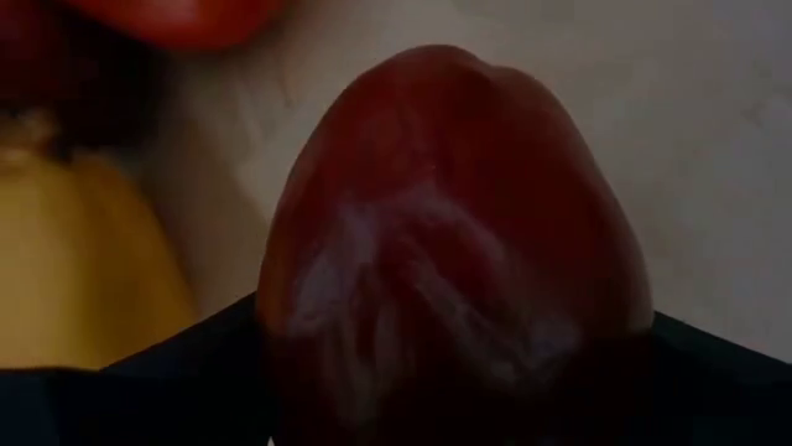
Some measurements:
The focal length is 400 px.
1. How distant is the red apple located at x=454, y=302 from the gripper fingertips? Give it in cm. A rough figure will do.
5 centimetres from the fingertips.
